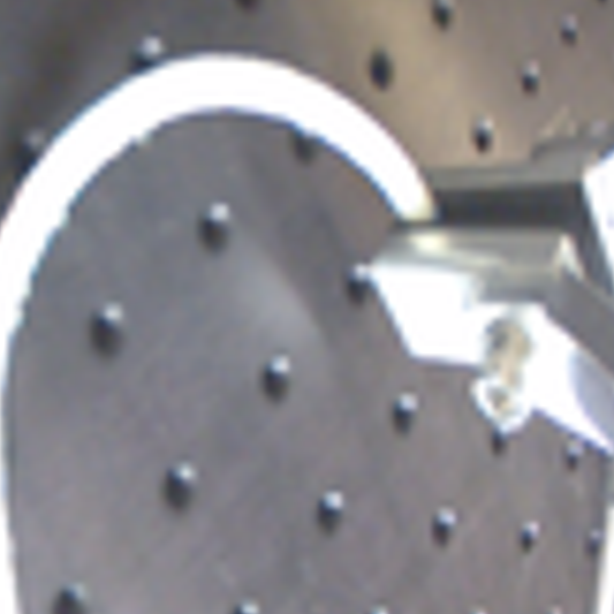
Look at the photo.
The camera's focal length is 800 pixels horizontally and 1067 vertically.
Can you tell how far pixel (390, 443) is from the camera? 6.8 inches
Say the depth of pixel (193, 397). 5.5 inches
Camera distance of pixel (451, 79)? 7.3 inches
